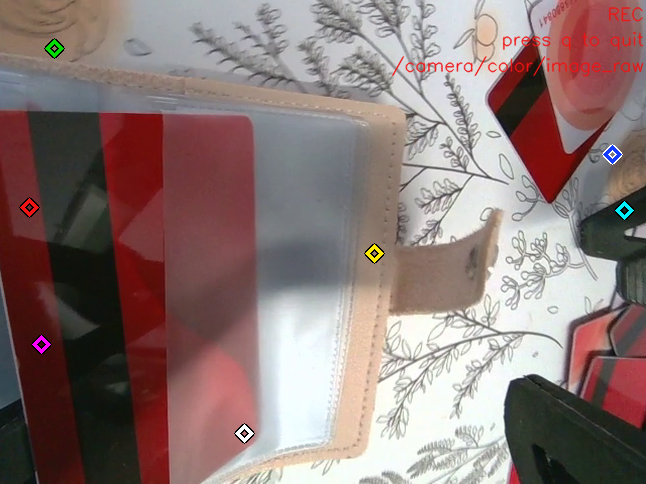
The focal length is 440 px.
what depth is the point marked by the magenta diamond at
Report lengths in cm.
7.4
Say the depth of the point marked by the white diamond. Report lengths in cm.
11.2
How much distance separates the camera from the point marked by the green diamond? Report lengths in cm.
8.2
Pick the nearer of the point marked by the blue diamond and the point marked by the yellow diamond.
point marked by the yellow diamond
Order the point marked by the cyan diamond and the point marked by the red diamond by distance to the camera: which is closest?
point marked by the red diamond
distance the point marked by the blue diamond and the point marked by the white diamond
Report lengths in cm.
17.4
